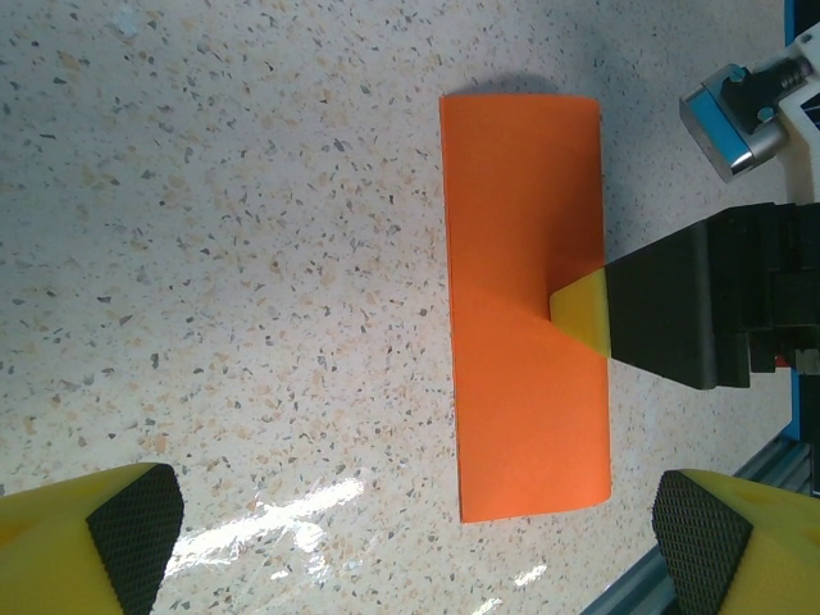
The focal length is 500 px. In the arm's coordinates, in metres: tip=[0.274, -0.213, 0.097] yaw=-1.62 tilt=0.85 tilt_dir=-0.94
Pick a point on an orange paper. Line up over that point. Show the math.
Orange paper: pixel (522, 154)
Where the gripper would land: (236, 416)
Offset right in the image ≈ 0.120 m
Offset up in the image ≈ 0.105 m
Image right, in the arm's axes = (cos(yaw), sin(yaw)) = (cos(-1.62), sin(-1.62)) = (-0.049, -0.999)
Image up, in the arm's axes = (-sin(yaw), cos(yaw)) = (0.999, -0.049)
Move = offset right × image right + offset up × image up = 0.120 × (-0.049, -0.999) + 0.105 × (0.999, -0.049) = (0.099, -0.125) m
New position = tip + move = (0.274, -0.213) + (0.099, -0.125) = (0.373, -0.338) m
Length of the move = √(0.099² + (-0.125)²) = 0.159 m
Lined up before the move (within 0.02 m)? 0.159 ≥ 0.02, so no
